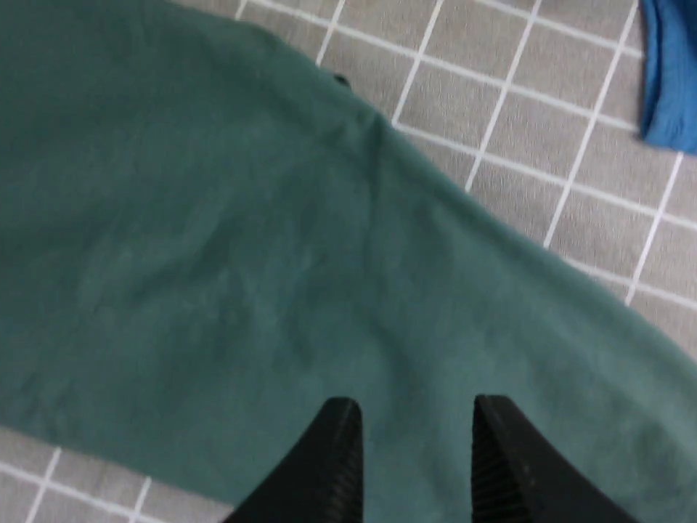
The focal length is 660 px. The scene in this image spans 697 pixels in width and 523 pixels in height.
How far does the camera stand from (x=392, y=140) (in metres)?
0.323

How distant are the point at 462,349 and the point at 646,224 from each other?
11.1 cm

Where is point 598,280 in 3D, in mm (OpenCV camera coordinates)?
(124, 9, 319)

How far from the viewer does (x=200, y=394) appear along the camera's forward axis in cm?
32.8

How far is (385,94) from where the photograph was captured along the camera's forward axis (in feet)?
1.100

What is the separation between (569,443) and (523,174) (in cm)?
13.4

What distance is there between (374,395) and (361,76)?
0.161 meters

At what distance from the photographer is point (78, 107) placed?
0.341m

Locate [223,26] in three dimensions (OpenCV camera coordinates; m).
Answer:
(-0.062, -0.117, 0.338)

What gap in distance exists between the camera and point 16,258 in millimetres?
331

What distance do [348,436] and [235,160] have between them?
25.2cm

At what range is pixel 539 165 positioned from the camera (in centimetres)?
32.6

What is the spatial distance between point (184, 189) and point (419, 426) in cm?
16.4

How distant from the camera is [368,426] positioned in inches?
12.64

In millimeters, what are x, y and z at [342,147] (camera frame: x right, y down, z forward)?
(-3, -56, 326)

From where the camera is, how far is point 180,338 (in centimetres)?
33.1

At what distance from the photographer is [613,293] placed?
317 mm

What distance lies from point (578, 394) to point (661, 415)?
0.130ft
